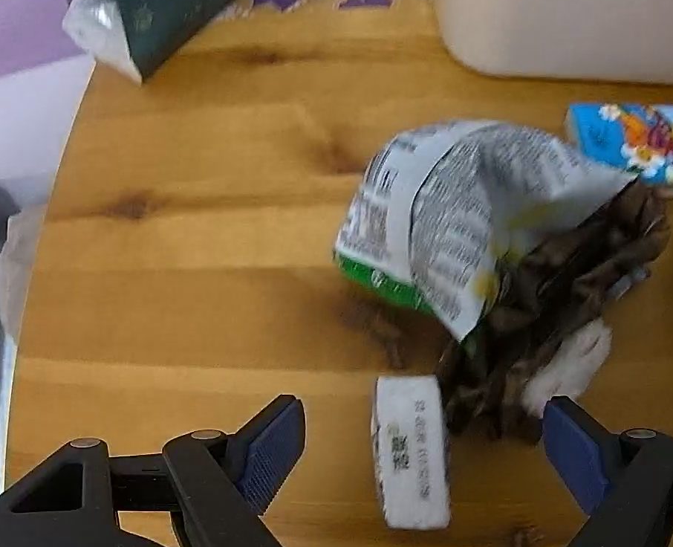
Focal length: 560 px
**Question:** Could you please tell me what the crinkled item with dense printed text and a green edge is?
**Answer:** It looks like a crumpled food wrapper or packet.

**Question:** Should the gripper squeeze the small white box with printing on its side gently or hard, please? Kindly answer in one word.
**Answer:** Gently

**Question:** What's the depth of the silver snack bag seen at (465, 203) in this frame? I need it in millimeters.
**Answer:** 173 millimeters.

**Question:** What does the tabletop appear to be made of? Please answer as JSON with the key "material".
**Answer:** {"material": "wood"}

**Question:** Say the depth of the spot seen at (561, 299). I need it in millimeters.
**Answer:** 178 millimeters.

